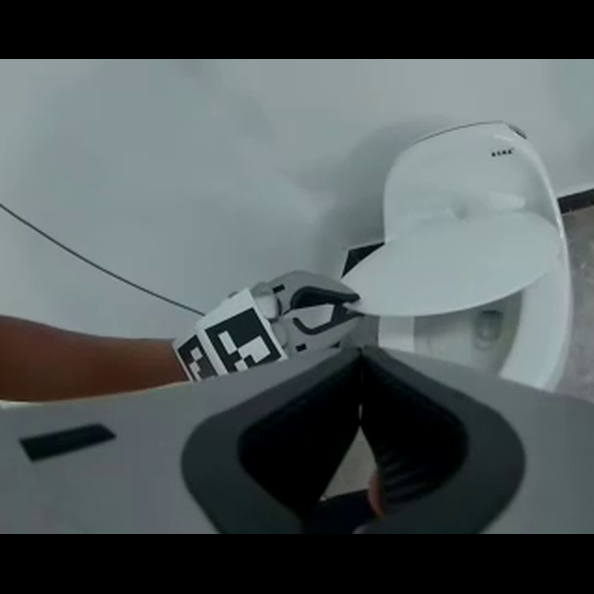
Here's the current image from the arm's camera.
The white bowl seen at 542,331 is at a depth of 0.361 m.
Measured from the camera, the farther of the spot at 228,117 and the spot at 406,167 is the spot at 228,117.
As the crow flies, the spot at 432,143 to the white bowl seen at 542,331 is 0.441 m.
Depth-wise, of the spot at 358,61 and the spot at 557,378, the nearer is the spot at 557,378.
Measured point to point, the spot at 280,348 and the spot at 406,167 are 0.529 m apart.
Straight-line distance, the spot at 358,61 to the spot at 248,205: 0.599 m.
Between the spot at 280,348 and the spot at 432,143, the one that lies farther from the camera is the spot at 432,143.
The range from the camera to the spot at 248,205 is 0.969 m.
